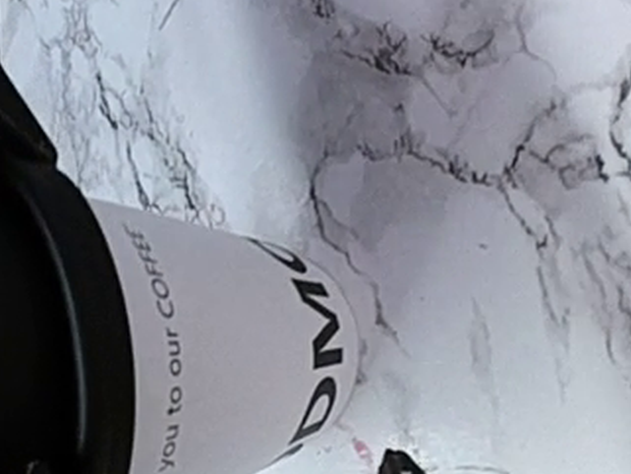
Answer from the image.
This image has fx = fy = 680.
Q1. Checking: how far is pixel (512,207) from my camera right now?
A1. 17.3 centimeters.

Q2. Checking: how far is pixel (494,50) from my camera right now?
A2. 17.8 centimeters.

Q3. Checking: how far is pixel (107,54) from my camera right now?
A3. 26.6 centimeters.

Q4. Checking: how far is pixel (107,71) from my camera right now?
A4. 26.5 centimeters.

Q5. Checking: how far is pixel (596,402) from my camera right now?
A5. 15.7 centimeters.

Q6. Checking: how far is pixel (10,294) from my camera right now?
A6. 9.7 centimeters.

